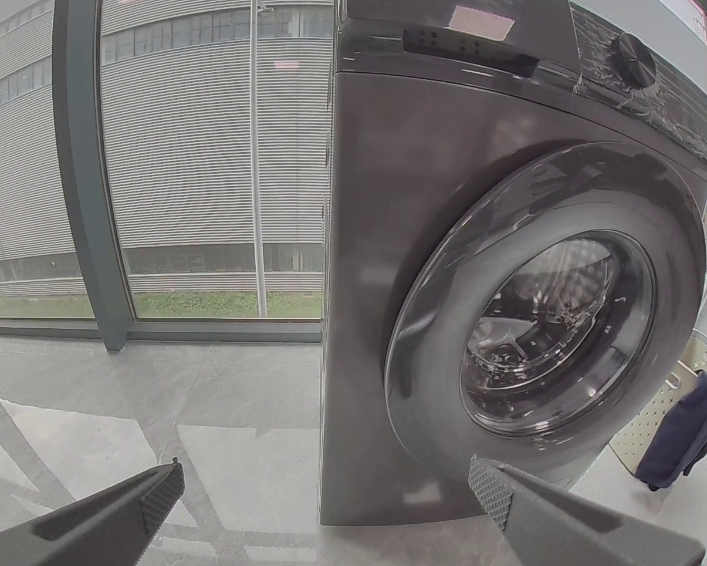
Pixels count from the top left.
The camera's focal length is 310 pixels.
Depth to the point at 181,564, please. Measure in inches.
14.7
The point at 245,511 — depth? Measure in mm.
508
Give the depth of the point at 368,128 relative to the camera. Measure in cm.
23.9
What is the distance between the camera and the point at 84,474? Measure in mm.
483
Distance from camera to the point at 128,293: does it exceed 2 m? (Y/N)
N
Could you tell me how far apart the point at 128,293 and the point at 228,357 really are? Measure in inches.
19.8
